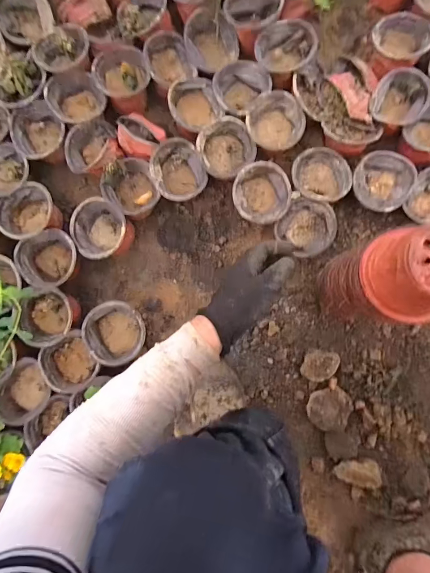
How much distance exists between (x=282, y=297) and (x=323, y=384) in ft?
0.544

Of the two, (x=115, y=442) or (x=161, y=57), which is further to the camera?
(x=161, y=57)

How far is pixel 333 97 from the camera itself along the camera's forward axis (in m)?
0.579

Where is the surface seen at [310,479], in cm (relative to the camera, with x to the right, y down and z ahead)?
(16.7, 33.7, 58.6)

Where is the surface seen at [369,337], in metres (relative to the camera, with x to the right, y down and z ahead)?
(0.267, 0.089, 0.581)

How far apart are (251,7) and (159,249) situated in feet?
1.527

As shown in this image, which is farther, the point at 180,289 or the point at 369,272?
the point at 180,289

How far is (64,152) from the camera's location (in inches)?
22.52

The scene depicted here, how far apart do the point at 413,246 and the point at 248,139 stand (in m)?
0.375

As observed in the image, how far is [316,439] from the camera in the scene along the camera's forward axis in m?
0.591

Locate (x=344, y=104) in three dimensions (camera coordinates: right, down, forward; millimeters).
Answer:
(217, -306, 565)

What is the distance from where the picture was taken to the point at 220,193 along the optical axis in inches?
24.78

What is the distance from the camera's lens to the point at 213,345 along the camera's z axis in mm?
347

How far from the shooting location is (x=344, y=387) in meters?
0.578

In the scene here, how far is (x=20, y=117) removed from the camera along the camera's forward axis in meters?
0.610

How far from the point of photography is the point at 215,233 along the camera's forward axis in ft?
2.038

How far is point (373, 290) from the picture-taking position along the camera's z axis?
34.5 centimetres

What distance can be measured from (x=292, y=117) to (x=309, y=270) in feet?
0.895

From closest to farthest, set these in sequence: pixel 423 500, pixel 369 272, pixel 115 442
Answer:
1. pixel 115 442
2. pixel 369 272
3. pixel 423 500

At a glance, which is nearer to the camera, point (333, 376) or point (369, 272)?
point (369, 272)

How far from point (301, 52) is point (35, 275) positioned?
60.9cm

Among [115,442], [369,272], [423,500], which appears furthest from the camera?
[423,500]

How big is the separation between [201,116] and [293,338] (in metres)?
0.429
